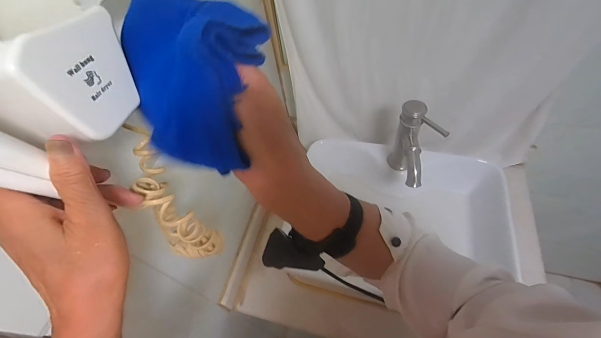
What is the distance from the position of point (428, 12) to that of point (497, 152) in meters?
0.44

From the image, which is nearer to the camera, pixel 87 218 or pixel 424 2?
pixel 87 218

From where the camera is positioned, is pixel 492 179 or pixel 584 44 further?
pixel 492 179

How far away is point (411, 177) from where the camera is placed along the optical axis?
22.70 inches

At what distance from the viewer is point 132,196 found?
0.26m

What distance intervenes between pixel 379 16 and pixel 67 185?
0.58 meters

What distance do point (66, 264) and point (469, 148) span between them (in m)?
0.86

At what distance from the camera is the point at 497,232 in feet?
2.18

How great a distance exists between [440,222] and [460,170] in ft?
0.49

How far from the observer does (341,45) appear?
636 millimetres

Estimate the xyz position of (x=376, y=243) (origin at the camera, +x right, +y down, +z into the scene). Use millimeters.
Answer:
(81, 80, 308)

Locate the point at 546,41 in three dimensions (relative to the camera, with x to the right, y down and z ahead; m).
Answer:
(0.493, -0.255, 0.576)

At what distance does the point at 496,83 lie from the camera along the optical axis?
0.59m

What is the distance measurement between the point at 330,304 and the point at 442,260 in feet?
1.32

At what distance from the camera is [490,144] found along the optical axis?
750 millimetres

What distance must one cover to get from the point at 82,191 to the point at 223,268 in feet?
1.66

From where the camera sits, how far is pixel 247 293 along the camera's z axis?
694 mm

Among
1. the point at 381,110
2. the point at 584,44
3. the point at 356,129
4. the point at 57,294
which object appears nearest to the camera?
the point at 57,294

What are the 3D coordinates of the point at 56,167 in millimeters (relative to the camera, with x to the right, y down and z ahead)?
(-161, -1, 190)

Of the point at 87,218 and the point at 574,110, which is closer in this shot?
the point at 87,218

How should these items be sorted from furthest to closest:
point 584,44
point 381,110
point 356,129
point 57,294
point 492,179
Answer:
1. point 356,129
2. point 381,110
3. point 492,179
4. point 584,44
5. point 57,294

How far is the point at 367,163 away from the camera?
745 mm

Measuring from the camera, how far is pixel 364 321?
0.61 meters
